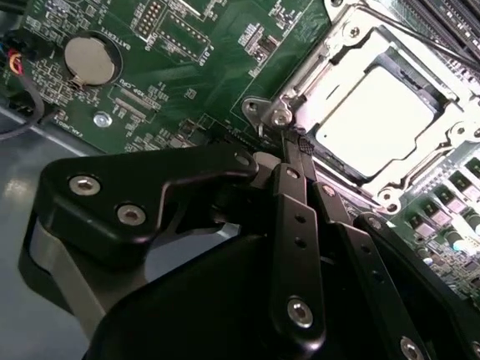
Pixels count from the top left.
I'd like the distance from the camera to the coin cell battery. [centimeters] 13.4 cm
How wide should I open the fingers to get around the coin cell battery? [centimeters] 2.3 cm
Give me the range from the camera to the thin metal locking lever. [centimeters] 13.7 cm
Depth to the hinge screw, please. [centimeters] 14.7 cm
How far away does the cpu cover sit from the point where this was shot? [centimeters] 13.5 cm
